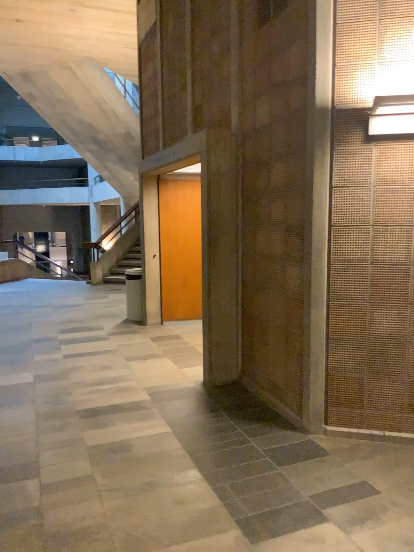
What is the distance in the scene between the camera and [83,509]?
2442mm

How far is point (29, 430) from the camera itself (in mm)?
3343

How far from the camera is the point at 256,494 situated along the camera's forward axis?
8.44 ft

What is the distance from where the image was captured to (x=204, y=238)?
414 cm

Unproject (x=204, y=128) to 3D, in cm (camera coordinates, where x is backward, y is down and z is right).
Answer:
(-458, -146, -3)

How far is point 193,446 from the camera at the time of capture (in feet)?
10.2

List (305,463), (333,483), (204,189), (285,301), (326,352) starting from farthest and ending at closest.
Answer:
(204,189), (285,301), (326,352), (305,463), (333,483)

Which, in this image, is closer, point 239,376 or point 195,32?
point 239,376

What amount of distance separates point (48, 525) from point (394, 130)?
2.96 m

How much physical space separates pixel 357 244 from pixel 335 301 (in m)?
0.41

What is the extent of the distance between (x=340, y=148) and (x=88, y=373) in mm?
3057

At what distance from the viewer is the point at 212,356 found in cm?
421

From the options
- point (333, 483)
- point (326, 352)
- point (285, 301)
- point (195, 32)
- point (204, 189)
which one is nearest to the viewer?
point (333, 483)

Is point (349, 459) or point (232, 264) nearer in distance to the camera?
point (349, 459)

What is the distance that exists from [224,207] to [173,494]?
234 centimetres

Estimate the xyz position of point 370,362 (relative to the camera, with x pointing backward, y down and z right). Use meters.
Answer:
(-3.15, 0.59, 1.10)

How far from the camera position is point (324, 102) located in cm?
297

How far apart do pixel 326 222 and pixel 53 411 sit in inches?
98.9

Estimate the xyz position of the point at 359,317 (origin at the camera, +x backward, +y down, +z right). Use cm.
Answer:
(-312, 27, 102)

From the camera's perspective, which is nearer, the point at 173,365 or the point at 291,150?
the point at 291,150

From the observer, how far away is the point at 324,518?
2368mm

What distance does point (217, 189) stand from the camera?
4024 millimetres

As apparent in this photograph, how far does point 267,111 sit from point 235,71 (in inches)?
28.9
